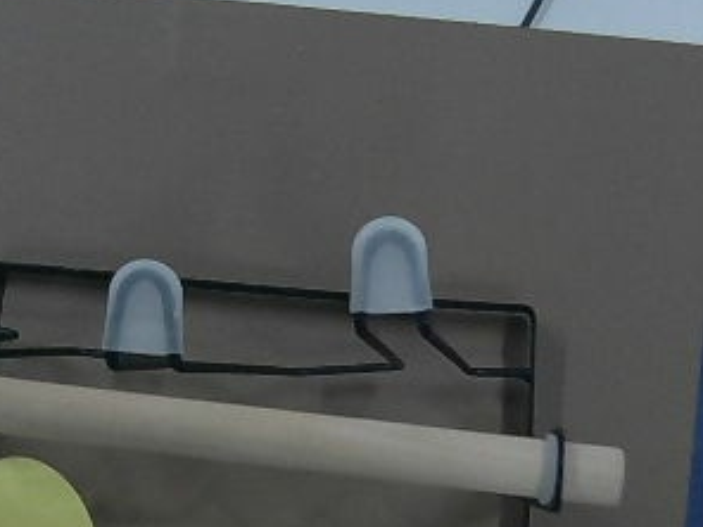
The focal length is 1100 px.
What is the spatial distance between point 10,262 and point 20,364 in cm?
4.3

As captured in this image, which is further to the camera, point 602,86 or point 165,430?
point 602,86

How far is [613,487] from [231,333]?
0.727 feet

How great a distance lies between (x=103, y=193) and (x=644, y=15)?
28.3 cm

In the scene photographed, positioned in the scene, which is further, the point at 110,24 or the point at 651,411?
the point at 110,24

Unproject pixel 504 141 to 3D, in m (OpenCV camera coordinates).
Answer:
(0.062, -0.049, 0.450)

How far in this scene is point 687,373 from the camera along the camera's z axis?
0.426m

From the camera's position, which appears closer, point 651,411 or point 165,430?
point 165,430

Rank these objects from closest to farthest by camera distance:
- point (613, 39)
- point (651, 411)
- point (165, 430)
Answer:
point (165, 430) < point (651, 411) < point (613, 39)

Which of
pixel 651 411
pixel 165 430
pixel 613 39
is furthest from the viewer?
pixel 613 39

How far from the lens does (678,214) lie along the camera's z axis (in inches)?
17.25

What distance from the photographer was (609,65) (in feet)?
1.484

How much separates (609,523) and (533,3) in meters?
0.260

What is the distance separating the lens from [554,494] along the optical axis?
9.95 inches

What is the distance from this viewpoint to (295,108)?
46.1 centimetres

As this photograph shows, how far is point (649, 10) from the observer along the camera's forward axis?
55.9cm

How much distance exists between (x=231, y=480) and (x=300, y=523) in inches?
1.27

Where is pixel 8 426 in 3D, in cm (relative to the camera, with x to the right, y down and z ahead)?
(-8.4, 4.0, 26.8)

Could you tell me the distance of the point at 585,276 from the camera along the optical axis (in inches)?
17.19

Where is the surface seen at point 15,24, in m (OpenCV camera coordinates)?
(-0.143, -0.101, 0.479)

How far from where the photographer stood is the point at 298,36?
18.37 inches

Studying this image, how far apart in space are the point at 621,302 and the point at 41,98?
9.99 inches

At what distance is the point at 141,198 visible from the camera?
45.9 centimetres
